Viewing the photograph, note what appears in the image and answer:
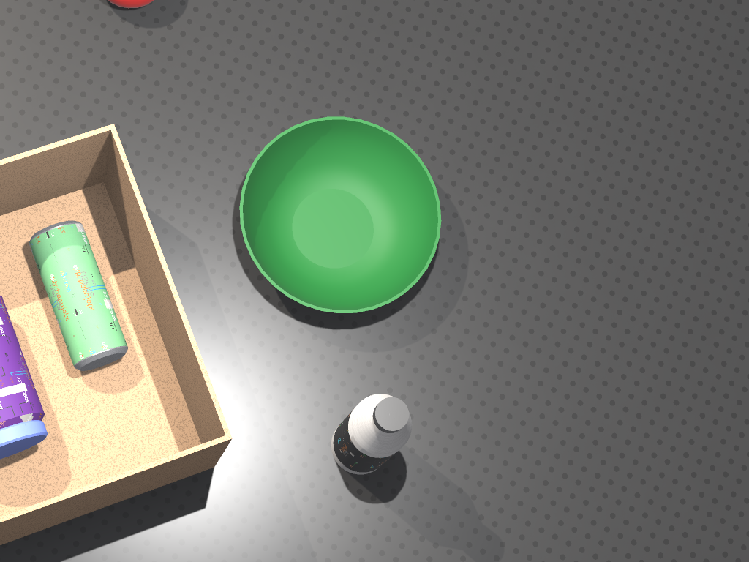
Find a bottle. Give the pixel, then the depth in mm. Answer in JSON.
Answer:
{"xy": [371, 434], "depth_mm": 1820}

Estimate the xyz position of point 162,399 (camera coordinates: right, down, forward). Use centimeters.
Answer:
(-20.1, 11.2, 194.2)

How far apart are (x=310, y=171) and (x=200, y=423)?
0.921 ft

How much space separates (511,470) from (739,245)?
336 millimetres

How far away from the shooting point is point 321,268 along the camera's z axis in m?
1.997

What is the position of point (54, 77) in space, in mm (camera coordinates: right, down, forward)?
(-312, -198, 2001)

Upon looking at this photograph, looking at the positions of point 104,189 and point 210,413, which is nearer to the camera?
point 210,413

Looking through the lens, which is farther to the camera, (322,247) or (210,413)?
(322,247)

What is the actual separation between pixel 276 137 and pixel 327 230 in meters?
0.109

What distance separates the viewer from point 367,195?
2.021 meters

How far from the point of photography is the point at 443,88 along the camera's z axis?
206.6 centimetres

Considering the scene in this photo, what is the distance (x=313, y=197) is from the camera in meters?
2.012

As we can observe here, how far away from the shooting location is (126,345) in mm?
1914

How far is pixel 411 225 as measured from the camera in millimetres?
2002

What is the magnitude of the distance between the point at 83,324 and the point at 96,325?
11 millimetres

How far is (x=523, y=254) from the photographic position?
2.039 m

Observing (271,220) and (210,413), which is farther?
(271,220)

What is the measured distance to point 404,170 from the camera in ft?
6.567
